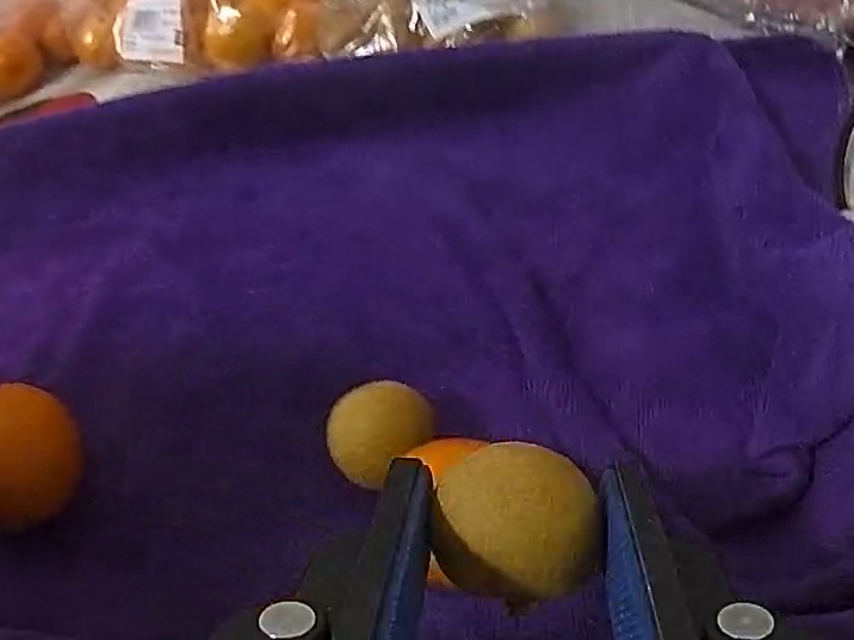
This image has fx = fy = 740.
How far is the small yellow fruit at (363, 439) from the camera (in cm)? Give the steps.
Actual size ~ 2.5 cm
Opposite edges: (336, 466), (415, 390)
Size in pixels = sqrt((415 - 336)**2 + (466 - 390)**2) = 110 px
Distance = focal length * actual size / size in pixels = 740 * 2.5 / 110 = 16.8 cm
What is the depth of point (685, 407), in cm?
17.8
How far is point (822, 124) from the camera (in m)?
0.24
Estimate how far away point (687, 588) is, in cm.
8.9
